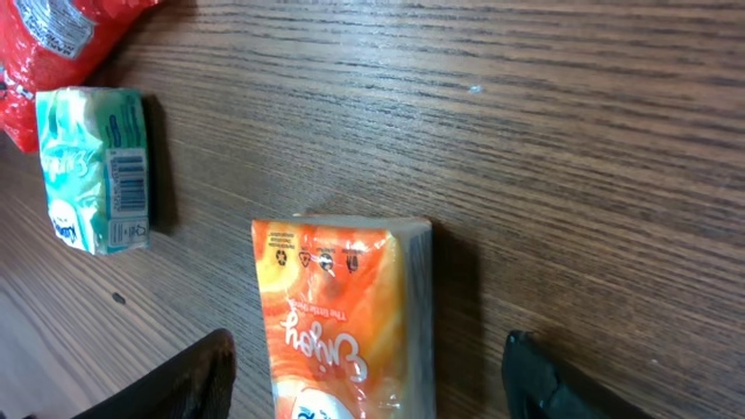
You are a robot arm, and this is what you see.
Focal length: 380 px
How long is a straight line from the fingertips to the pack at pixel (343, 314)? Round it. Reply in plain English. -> The pack at pixel (343, 314) lies roughly 1 cm from the fingertips.
